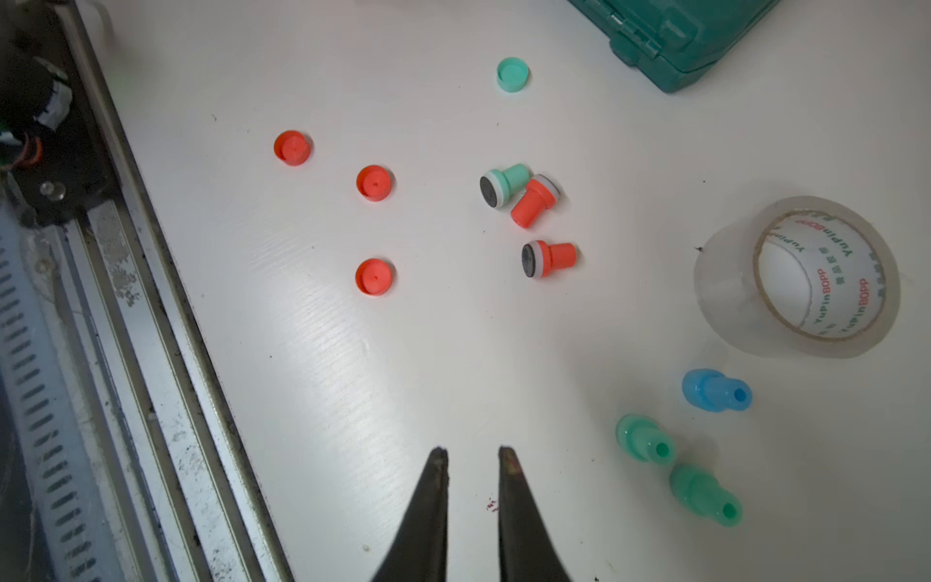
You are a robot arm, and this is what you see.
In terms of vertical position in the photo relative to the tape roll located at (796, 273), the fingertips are further down.
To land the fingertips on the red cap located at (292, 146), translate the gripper 15.0 centimetres left, 6.3 centimetres up and 22.1 centimetres forward.
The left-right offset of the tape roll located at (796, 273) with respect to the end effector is 24.3 centimetres right.
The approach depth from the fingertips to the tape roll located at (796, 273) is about 16.4 centimetres.
